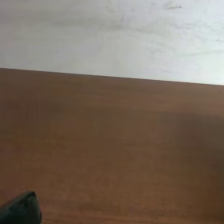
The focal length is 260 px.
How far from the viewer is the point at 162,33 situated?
22.49 inches

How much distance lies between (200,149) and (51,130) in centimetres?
24.8

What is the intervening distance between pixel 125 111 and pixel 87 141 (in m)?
0.113

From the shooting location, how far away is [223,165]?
1.150 feet

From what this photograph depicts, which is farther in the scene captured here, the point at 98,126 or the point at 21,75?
the point at 21,75

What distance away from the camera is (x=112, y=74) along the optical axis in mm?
652

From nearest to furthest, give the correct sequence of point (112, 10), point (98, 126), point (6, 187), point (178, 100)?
point (6, 187) → point (98, 126) → point (178, 100) → point (112, 10)

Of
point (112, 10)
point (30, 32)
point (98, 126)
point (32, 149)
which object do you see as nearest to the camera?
point (32, 149)

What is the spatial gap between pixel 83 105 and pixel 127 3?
0.240 meters

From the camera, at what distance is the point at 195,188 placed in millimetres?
318

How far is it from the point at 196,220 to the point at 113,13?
46.6cm

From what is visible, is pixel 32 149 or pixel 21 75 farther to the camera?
pixel 21 75

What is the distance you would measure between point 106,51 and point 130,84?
0.327 ft

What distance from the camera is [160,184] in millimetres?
331

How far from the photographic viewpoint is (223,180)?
12.84 inches

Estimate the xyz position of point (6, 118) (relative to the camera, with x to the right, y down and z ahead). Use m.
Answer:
(-0.180, 0.013, 0.498)

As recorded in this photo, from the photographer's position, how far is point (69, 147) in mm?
414

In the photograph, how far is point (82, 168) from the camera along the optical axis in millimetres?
370

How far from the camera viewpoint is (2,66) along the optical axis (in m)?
0.724

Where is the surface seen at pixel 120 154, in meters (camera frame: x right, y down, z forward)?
(0.014, 0.064, 0.389)

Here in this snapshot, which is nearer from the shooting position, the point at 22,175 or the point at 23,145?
the point at 22,175

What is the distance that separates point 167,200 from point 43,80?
44.7 centimetres

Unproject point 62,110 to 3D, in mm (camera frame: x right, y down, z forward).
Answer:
(-89, -3, 517)
